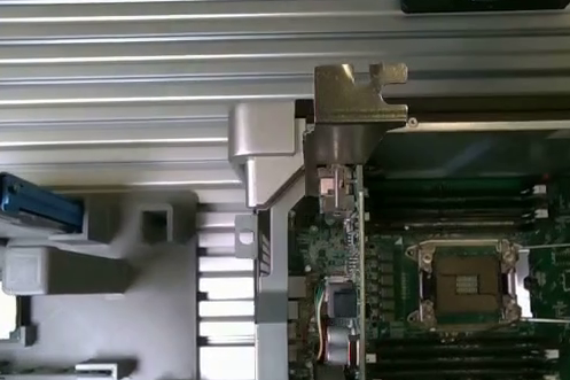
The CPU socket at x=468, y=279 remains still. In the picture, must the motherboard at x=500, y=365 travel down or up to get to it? Up
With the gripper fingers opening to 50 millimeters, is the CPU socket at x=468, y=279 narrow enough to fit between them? No
